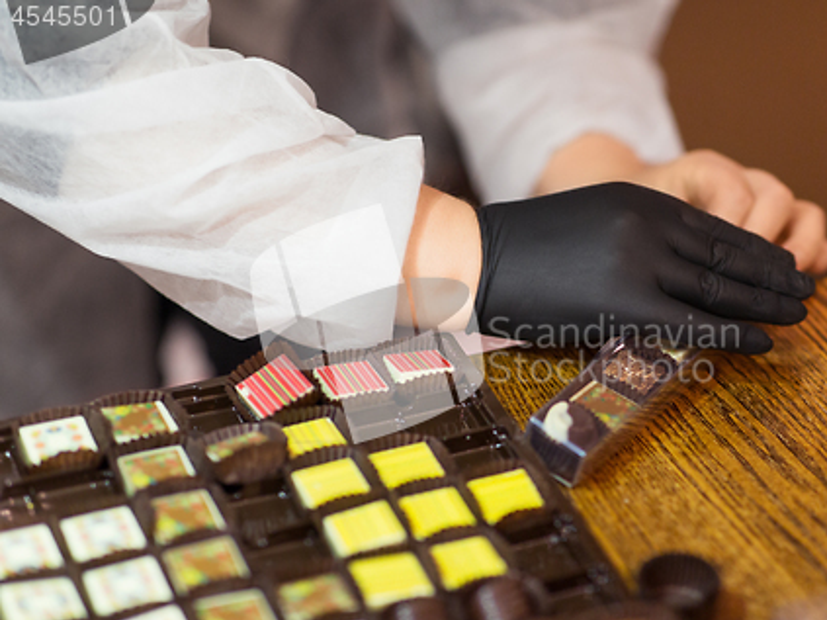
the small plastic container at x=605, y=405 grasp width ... 3.6 centimeters
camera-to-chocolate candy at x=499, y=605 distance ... 43.8 centimeters
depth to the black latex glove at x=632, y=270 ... 59.8 centimeters
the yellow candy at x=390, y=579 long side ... 3.0 centimeters
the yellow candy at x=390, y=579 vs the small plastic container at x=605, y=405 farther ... The small plastic container
